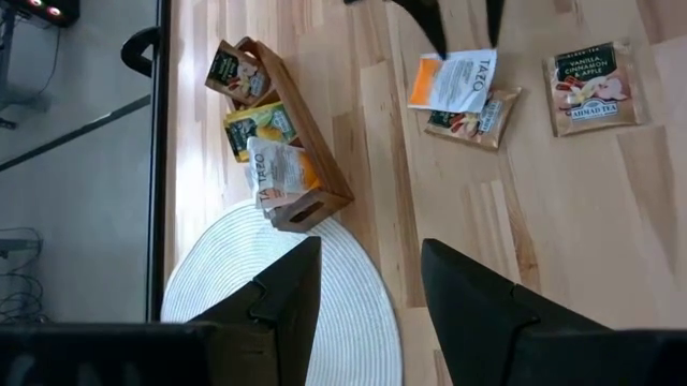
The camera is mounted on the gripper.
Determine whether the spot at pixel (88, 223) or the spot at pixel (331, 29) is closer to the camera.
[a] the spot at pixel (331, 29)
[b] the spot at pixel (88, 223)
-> a
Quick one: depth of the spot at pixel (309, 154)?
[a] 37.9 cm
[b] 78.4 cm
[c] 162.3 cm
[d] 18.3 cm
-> a
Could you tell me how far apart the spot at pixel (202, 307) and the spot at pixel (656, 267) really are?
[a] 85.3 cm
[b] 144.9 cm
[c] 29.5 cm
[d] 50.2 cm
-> d
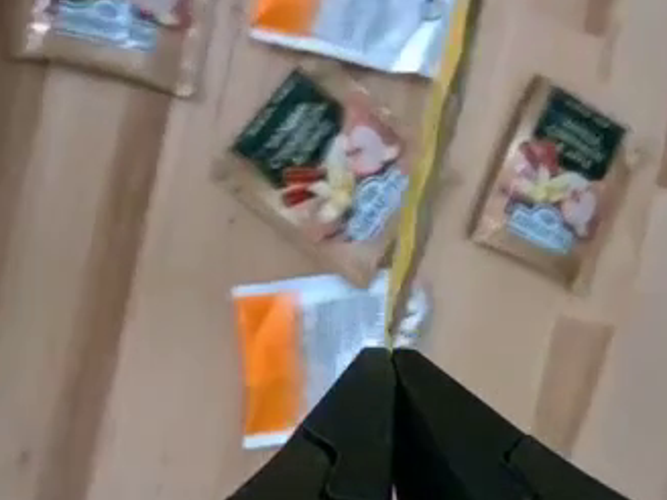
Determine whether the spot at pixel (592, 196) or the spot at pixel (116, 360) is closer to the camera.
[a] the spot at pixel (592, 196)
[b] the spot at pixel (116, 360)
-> b
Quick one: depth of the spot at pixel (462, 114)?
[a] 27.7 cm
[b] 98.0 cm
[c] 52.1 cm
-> a
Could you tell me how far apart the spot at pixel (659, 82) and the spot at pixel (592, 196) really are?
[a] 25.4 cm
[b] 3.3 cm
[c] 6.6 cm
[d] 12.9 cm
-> c
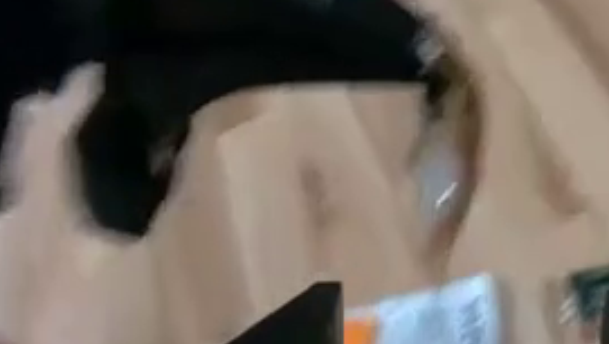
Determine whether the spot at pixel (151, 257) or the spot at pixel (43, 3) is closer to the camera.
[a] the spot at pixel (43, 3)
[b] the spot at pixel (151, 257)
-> a
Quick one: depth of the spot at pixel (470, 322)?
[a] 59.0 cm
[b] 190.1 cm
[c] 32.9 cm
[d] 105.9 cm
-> c
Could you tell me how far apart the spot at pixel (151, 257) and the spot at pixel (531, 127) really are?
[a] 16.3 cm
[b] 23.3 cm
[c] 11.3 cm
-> b
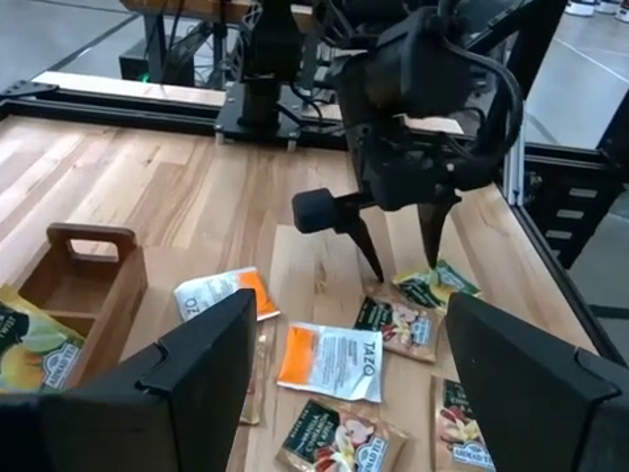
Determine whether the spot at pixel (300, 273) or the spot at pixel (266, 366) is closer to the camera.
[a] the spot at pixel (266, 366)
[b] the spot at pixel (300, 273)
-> a
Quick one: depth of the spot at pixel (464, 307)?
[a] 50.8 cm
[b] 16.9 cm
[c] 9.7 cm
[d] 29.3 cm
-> c
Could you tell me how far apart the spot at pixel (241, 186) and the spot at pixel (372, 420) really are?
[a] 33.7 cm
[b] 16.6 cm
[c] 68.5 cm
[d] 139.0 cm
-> a
